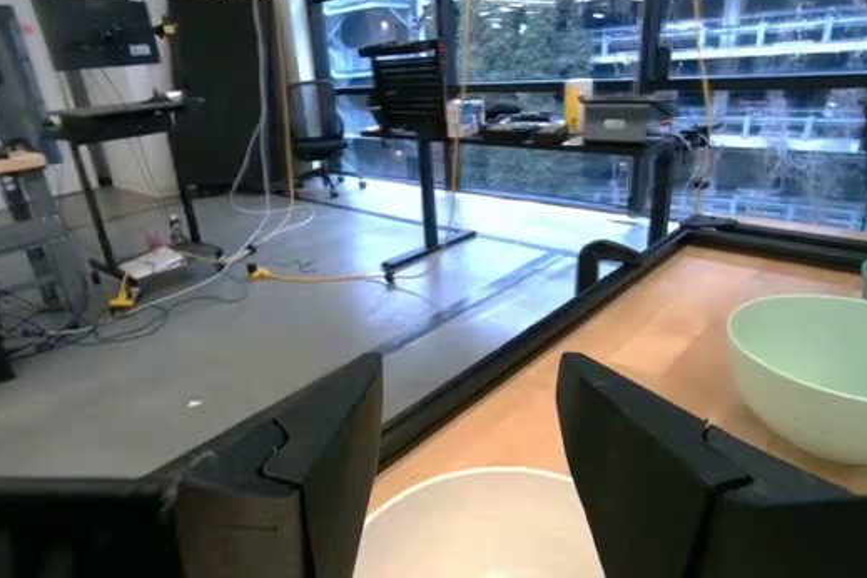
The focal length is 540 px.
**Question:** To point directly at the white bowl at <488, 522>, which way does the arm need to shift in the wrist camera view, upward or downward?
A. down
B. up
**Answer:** A

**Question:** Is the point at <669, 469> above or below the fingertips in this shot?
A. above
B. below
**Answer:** B

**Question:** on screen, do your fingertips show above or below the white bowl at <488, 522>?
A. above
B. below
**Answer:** A

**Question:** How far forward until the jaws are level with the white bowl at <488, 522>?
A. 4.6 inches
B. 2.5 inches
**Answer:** A

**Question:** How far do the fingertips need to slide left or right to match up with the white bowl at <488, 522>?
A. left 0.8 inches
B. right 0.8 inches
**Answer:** B

